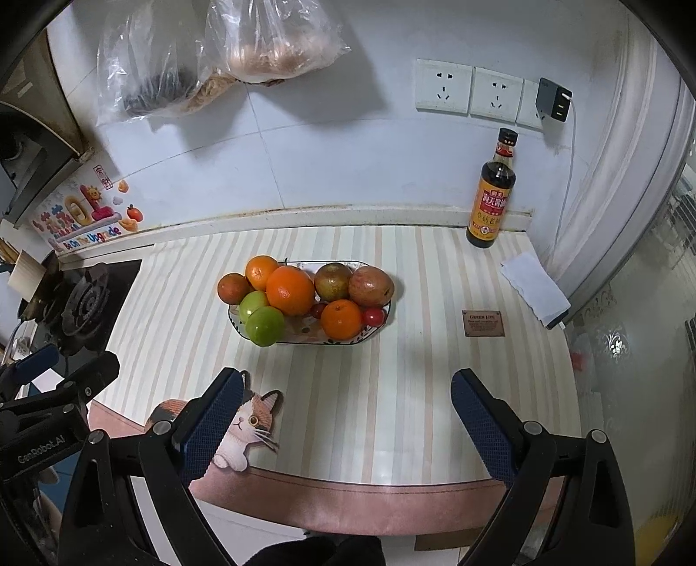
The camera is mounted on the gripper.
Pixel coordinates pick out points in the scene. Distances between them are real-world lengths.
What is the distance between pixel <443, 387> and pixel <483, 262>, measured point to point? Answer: 25.7 centimetres
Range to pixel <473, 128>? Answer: 34.3 centimetres
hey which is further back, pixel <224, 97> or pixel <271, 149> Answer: pixel <271, 149>
